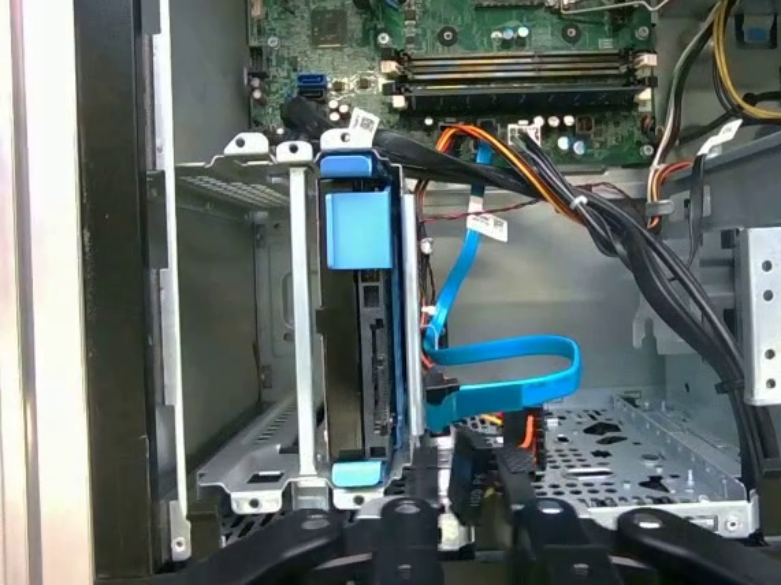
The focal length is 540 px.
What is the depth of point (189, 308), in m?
0.23
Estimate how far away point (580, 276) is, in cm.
34.6
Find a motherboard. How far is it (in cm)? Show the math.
Location: (430, 30)
Endpoints: (250, 49), (651, 49)
Size in pixels = 651 − 250 = 401 px
Physical size ≈ 23.9 cm
Distance = focal length × physical size ÷ size in pixels = 540 × 23.9 ÷ 401 = 32.2 cm
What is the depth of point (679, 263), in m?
0.25
